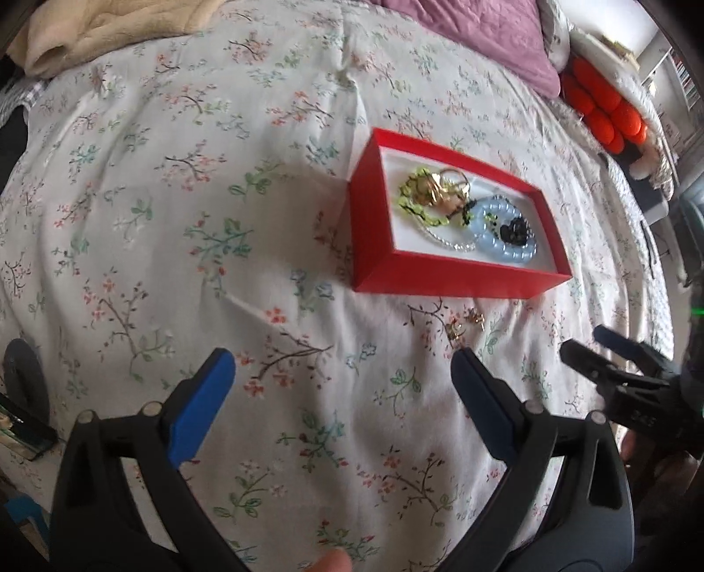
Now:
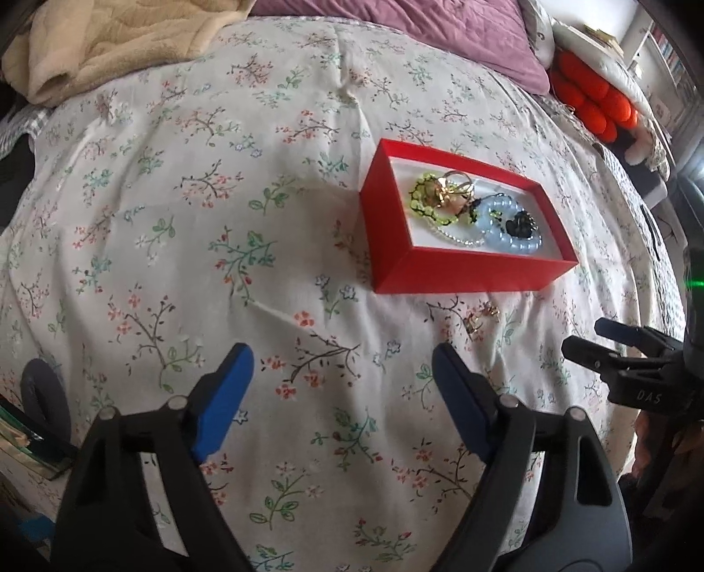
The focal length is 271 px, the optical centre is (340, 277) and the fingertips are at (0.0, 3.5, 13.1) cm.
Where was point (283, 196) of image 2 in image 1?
[265, 182]
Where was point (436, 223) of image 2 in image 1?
[425, 223]
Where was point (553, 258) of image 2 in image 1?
[546, 270]
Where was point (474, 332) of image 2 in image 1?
[456, 339]
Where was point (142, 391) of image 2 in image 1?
[114, 379]
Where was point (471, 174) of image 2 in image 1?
[469, 172]
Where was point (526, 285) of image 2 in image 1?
[516, 293]
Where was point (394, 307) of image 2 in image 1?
[372, 308]
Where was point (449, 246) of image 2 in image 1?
[436, 250]
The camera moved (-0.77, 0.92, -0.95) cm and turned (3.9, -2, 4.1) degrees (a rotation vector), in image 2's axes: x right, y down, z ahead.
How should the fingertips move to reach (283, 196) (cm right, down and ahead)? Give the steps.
Match in image 1: (265, 182)
Lens distortion: too large to triangulate
Depth ~ 18.8 cm
Right of the camera ~ -4.1 cm
Down from the camera ~ -5.9 cm
From the fingertips = (right, down, depth) - fingertips = (-4.1, -5.9, 18.8) - (0.0, 3.5, 13.1) = (-4.1, -9.4, 5.7) cm
Between the fingers? no
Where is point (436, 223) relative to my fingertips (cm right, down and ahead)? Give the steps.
Match in image 1: (425, 223)
Lens distortion: small
With the camera's turn undone = (425, 223) rotated by (-3.9, 2, -4.1) degrees = (431, 235)
Parallax in y = 235 - 223 = 12 px
Pixels from centre = 235 - 277 = -42 px
Depth = (focal length * move down - pixels from centre * move ahead) / parallax = (271 * 0.92 - (-42) * (-0.95)) / 12 = (249.32 - 39.9) / 12 = 209.42 / 12 = 17.5 cm
Right of the camera ~ 6.5 cm
Down from the camera ~ -3.7 cm
From the fingertips = (right, down, depth) - fingertips = (6.5, -3.7, 17.5) - (0.0, 3.5, 13.1) = (6.5, -7.2, 4.4) cm
Between the fingers? no
